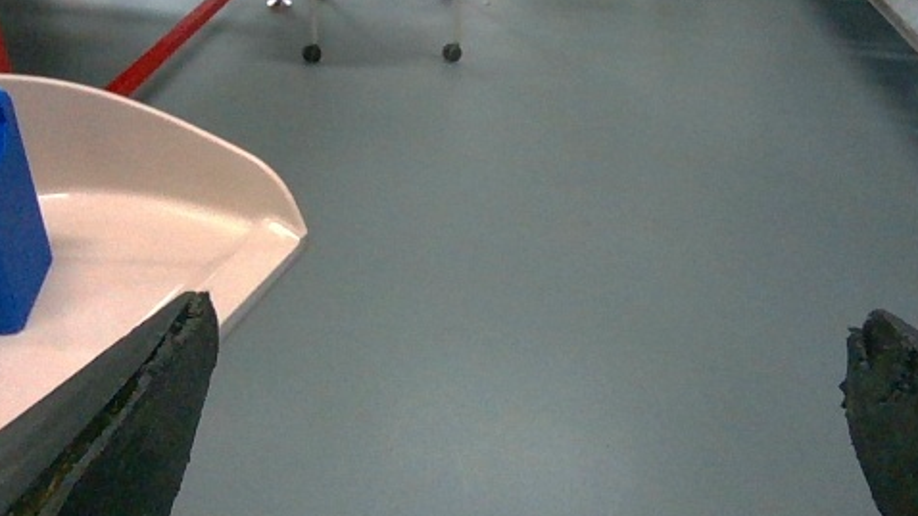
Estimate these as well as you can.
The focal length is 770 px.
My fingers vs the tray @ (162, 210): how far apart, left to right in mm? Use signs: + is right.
-142
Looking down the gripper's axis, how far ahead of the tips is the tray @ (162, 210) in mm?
198
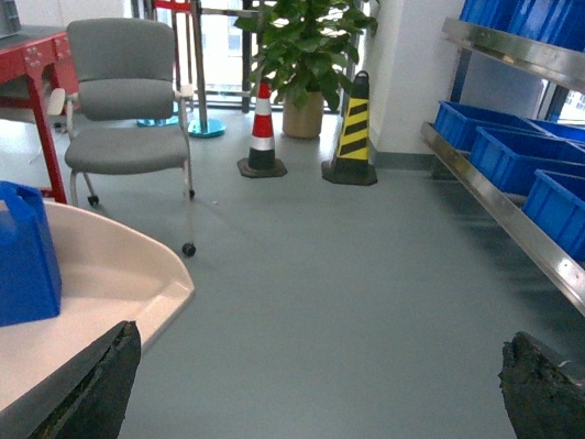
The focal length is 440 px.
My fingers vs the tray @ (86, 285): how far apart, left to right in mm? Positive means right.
-158
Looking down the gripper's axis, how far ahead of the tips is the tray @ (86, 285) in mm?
192
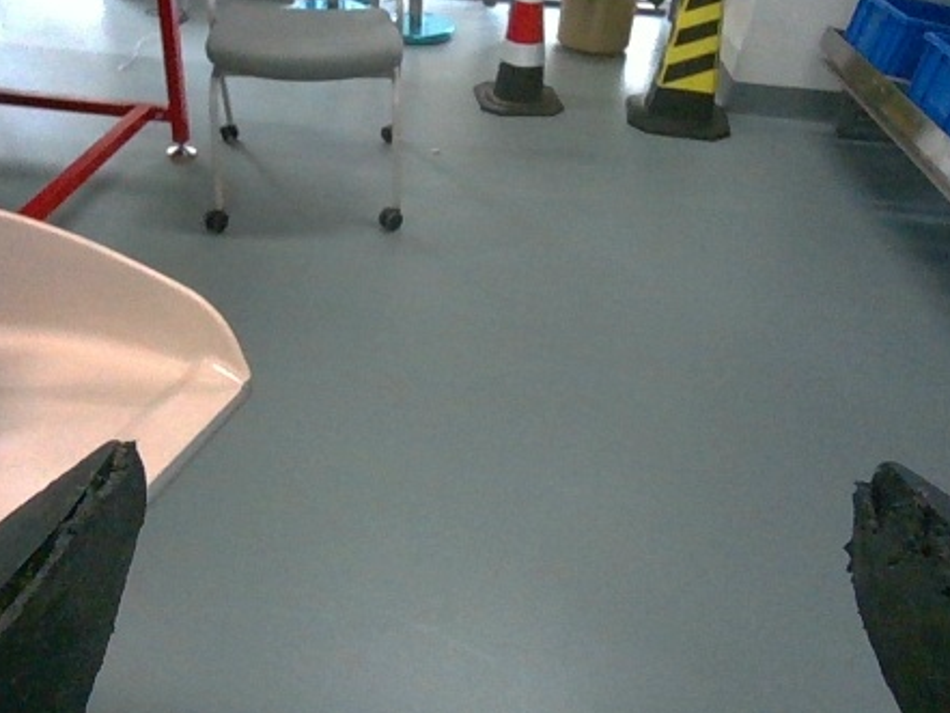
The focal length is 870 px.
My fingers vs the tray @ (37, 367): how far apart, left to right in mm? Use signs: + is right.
-151
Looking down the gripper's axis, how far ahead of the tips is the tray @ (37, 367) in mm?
178
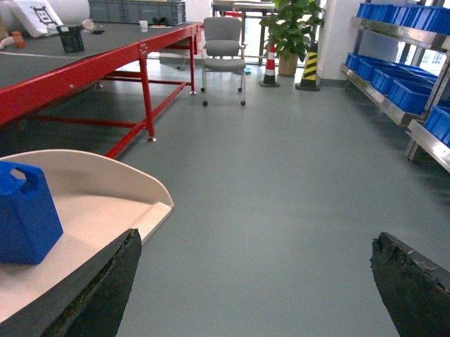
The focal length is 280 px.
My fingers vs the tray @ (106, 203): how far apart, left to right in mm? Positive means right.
-153
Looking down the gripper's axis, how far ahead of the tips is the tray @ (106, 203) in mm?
185
